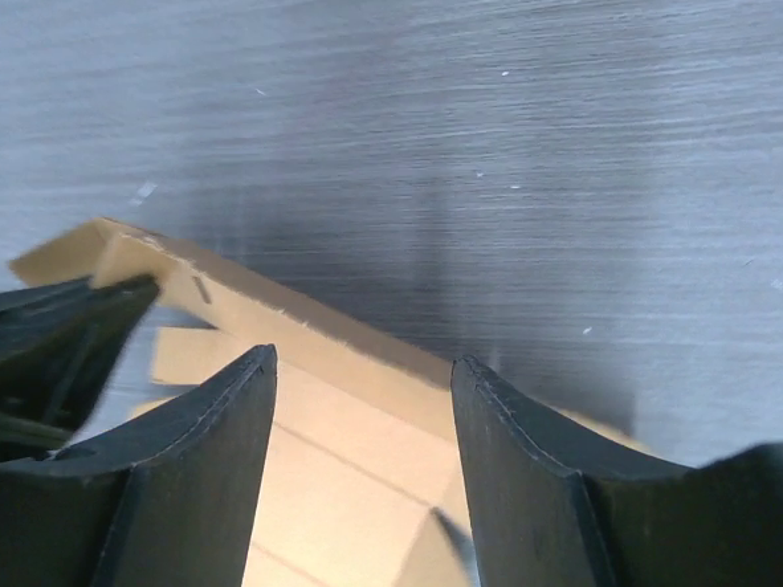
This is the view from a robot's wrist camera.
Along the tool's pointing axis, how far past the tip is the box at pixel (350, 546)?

~0.9 centimeters

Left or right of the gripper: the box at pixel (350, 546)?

left

